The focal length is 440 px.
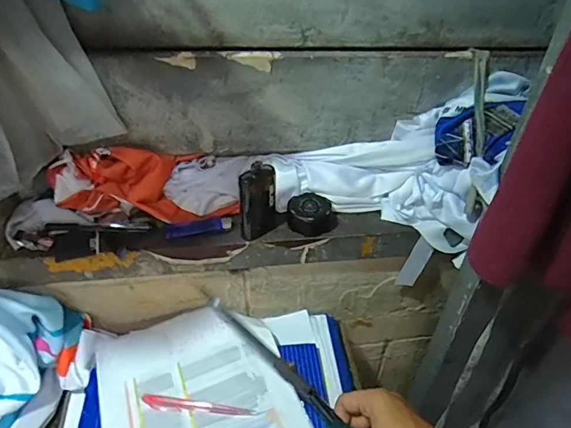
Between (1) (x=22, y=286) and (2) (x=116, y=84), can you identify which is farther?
(1) (x=22, y=286)

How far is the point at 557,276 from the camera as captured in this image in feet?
1.407

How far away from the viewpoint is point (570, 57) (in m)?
0.315

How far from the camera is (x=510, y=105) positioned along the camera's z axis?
499 millimetres

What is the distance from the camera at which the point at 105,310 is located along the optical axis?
59.6cm

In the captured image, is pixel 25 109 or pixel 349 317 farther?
pixel 349 317

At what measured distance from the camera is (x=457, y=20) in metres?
0.482

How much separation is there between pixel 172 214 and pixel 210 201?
0.161ft

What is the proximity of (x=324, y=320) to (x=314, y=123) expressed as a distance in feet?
0.943

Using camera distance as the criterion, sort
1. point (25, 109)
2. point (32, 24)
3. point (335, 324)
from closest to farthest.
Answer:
point (32, 24), point (25, 109), point (335, 324)

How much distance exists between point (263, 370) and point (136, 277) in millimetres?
197

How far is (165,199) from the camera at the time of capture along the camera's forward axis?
0.552m

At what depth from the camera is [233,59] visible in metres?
0.468

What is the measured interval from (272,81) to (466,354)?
471mm

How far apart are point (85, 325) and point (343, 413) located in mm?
350

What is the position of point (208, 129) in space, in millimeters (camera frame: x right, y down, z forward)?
(-92, -102, 535)

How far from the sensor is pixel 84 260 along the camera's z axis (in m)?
0.521

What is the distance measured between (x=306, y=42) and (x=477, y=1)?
0.194 metres

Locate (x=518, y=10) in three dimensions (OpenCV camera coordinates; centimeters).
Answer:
(26.8, -23.3, 48.5)

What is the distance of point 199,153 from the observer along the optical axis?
0.555m

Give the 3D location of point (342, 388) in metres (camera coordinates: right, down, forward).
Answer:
(0.075, 0.227, 0.563)

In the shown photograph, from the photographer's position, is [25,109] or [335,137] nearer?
[25,109]

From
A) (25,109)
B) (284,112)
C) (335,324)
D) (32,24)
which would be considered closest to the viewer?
(32,24)
